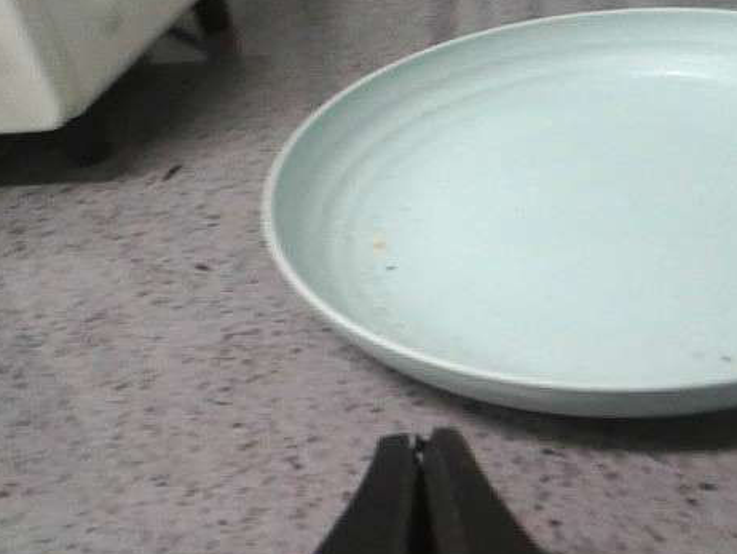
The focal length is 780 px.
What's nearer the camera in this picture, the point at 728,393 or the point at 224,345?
The point at 728,393 sits closer.

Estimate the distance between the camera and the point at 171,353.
Approximately 22.5 cm.

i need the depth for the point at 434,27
I'd estimate 39.2 cm.

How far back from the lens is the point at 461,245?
Around 23.7 cm.

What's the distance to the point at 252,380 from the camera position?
Its depth is about 21.0 cm.

